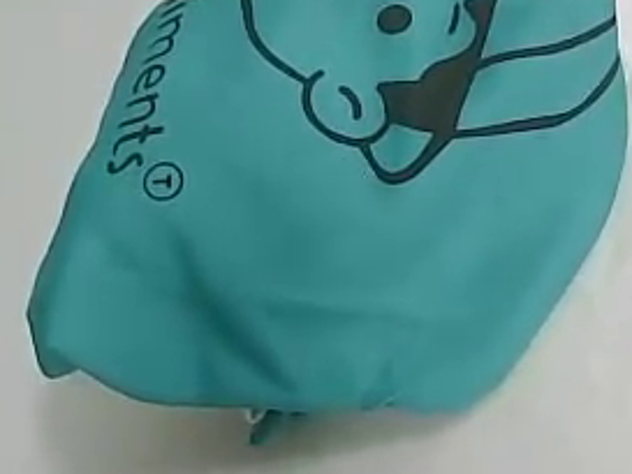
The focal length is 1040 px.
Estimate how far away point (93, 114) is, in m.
0.43
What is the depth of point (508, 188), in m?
0.29
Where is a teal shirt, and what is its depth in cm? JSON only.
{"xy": [346, 227], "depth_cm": 29.4}
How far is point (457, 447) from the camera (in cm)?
30.4
